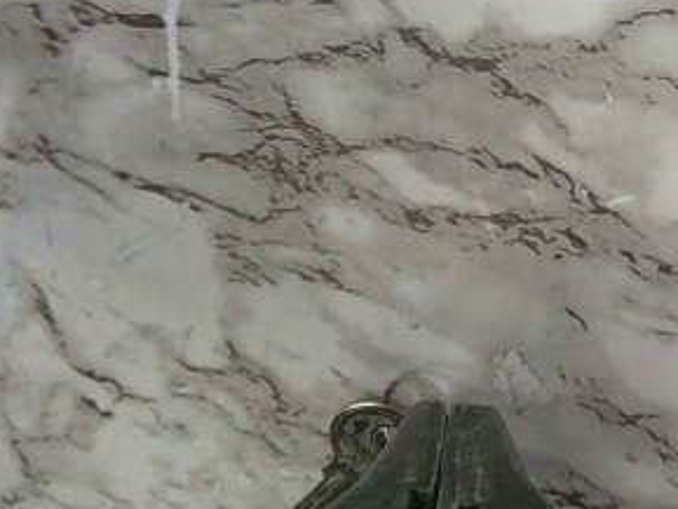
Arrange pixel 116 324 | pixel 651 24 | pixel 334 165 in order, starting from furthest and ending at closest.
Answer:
pixel 116 324 > pixel 334 165 > pixel 651 24

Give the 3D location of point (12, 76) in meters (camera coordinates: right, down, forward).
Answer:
(-0.055, -0.030, 0.171)

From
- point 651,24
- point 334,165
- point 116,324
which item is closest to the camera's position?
point 651,24

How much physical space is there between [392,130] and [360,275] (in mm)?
25

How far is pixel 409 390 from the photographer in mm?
159

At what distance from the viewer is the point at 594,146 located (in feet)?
0.45

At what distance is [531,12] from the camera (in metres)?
0.14

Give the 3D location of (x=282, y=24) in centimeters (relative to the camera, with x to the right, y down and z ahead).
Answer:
(-0.8, -3.6, 15.0)

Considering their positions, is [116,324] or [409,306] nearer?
[409,306]

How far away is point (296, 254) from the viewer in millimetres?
160

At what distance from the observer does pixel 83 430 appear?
0.19 m

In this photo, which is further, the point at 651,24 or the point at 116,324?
the point at 116,324

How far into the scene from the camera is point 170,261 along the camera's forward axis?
170 millimetres

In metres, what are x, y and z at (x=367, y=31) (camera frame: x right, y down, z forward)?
(0.005, -0.034, 0.145)

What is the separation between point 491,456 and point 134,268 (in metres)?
0.08

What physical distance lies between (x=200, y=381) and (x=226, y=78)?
55mm

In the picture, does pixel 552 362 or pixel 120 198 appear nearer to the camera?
pixel 552 362

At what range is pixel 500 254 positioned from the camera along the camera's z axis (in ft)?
0.48

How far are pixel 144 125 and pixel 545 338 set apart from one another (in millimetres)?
76

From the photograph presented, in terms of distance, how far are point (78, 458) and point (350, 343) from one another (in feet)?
0.21

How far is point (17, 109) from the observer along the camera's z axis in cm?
17.2

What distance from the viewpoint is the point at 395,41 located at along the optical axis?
144mm
